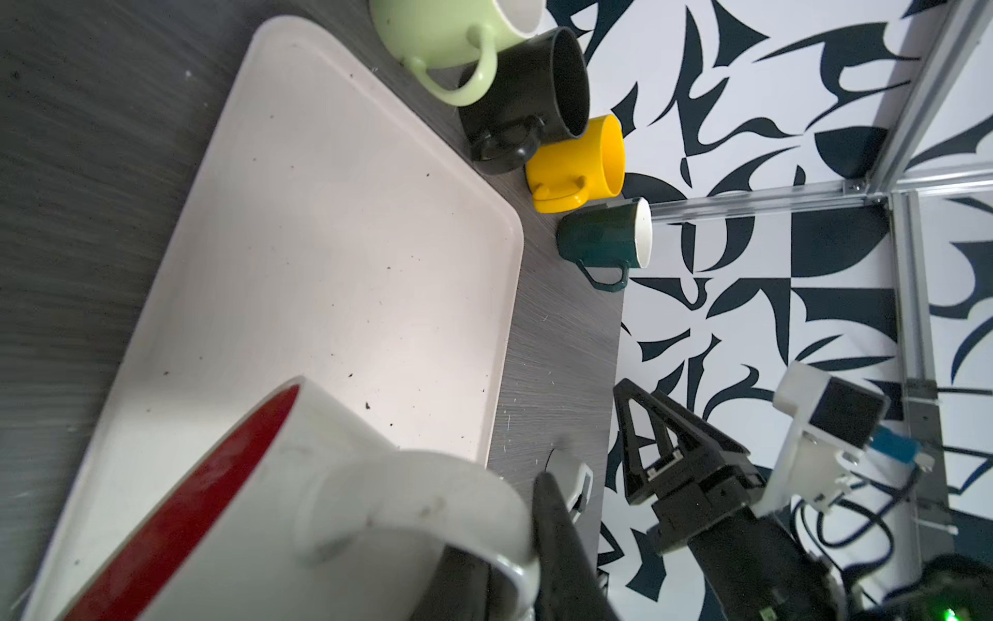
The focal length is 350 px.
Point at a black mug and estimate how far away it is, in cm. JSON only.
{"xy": [532, 111], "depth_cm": 28.6}
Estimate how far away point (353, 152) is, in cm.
23.5
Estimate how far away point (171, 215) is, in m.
0.163
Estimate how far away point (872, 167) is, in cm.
58.4
